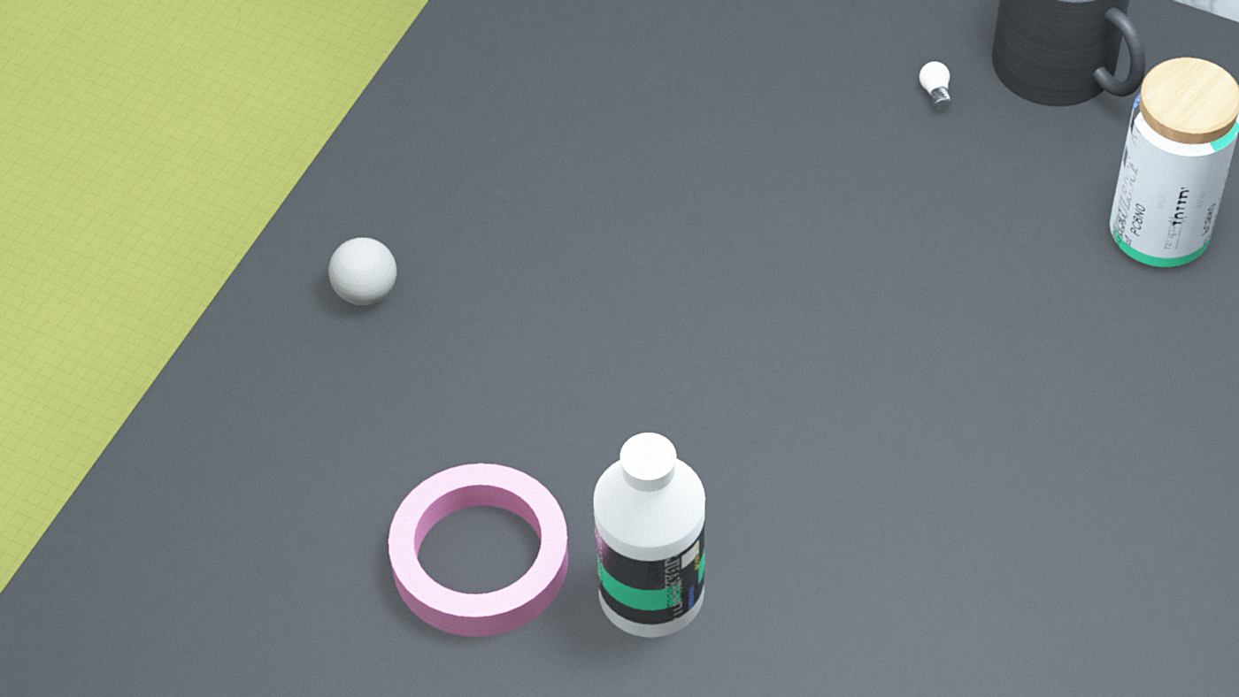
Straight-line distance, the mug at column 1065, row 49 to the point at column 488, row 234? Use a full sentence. The mug at column 1065, row 49 and the point at column 488, row 234 are 0.39 m apart.
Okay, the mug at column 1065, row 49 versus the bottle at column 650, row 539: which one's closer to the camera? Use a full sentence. The mug at column 1065, row 49 and the bottle at column 650, row 539 differ in depth, and the closer of them is the bottle.
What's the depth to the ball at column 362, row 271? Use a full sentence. The depth of the ball at column 362, row 271 is 1.68 m.
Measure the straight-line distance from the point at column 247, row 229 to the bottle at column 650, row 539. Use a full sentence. The segment joining the point at column 247, row 229 and the bottle at column 650, row 539 has a length of 1.22 m.
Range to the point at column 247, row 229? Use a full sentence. The camera depth at the point at column 247, row 229 is 2.62 m.
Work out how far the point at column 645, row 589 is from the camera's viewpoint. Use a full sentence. Seen from the camera, the point at column 645, row 589 lies at a depth of 1.52 m.
